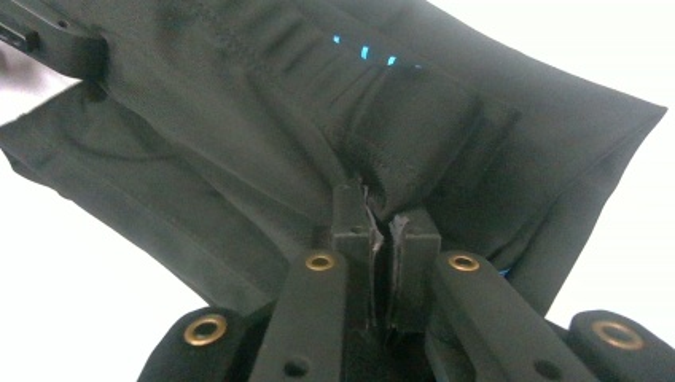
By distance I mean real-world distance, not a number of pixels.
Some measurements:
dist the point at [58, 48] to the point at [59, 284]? 9.3 cm
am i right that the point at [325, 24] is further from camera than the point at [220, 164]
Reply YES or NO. YES
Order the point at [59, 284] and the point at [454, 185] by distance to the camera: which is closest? the point at [454, 185]
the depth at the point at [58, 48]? 13.2 cm
